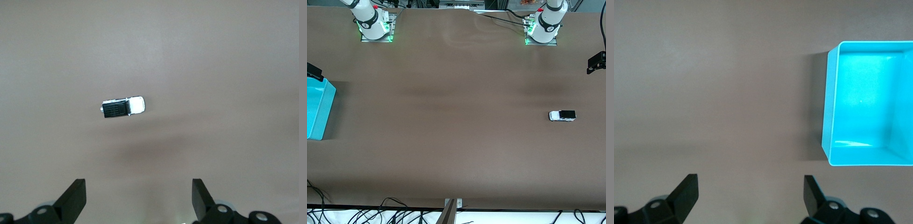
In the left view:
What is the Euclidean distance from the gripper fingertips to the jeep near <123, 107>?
39.1 cm
